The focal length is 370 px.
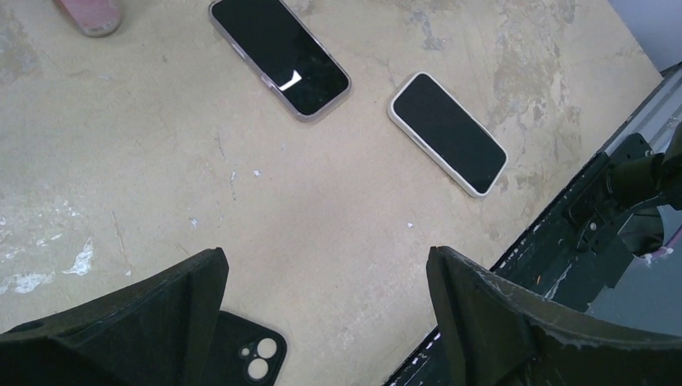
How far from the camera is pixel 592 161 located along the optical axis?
0.487 meters

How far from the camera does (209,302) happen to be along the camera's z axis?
0.130 meters

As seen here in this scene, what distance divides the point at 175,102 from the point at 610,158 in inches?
21.35

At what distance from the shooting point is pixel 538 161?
0.457 meters

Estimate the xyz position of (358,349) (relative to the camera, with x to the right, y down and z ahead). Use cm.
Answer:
(1.6, 14.6, 34.1)

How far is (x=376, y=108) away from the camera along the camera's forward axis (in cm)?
40.0

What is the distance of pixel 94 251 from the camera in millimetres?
294

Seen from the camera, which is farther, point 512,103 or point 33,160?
point 512,103

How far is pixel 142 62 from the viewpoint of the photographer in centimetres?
33.5

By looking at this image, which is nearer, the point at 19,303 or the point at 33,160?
the point at 19,303

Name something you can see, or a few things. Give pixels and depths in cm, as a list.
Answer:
- small pink bottle (88, 2): 29.0 cm
- white-rimmed phone (447, 132): 40.8 cm

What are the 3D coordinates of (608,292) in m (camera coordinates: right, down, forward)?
(0.328, 0.121, 0.437)

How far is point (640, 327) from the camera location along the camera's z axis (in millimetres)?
440

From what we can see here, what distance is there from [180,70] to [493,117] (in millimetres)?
357

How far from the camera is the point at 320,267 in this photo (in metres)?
0.346

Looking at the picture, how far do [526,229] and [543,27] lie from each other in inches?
11.77

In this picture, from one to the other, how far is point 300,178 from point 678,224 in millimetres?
522
